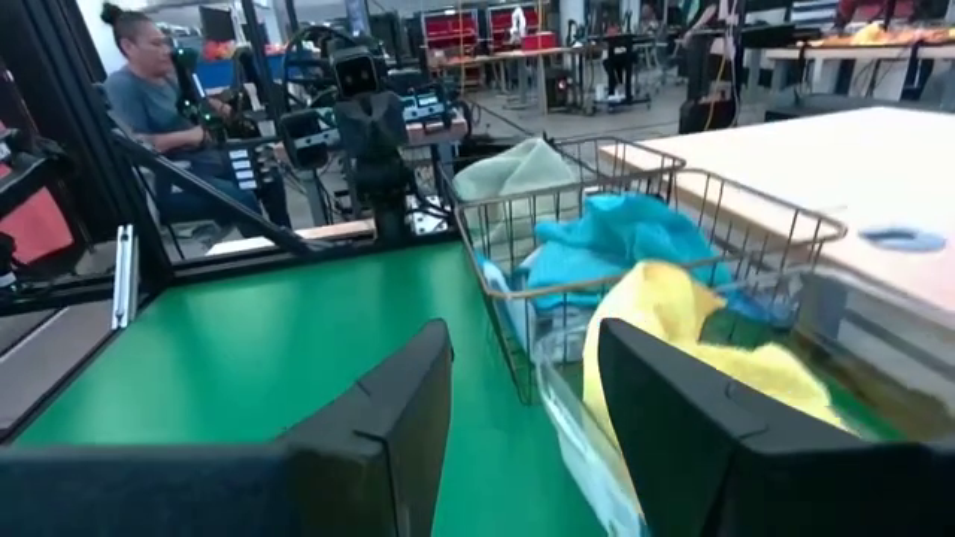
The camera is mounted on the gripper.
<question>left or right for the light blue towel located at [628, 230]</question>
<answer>right</answer>
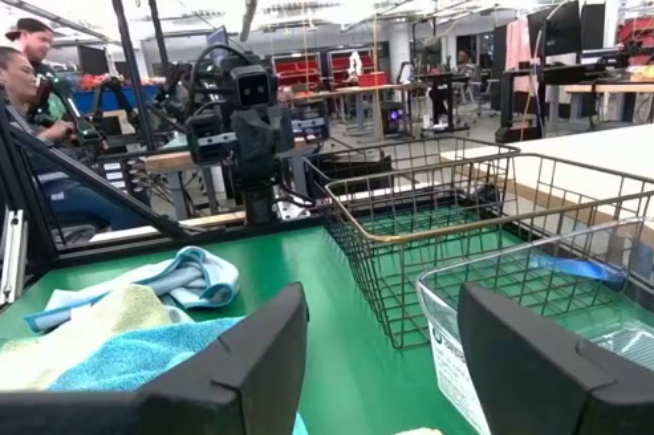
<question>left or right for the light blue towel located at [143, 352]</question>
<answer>left</answer>
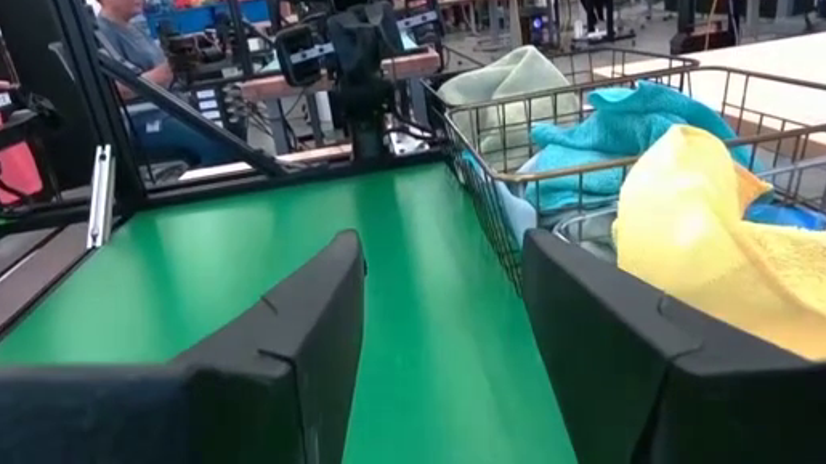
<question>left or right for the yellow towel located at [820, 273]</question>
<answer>right</answer>
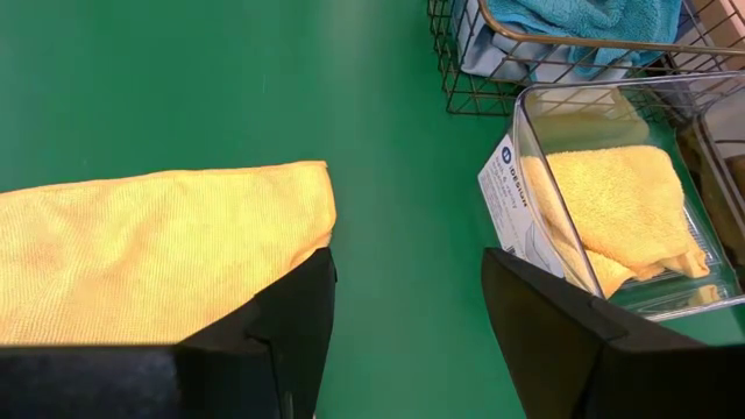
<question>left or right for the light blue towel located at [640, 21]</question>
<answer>right</answer>
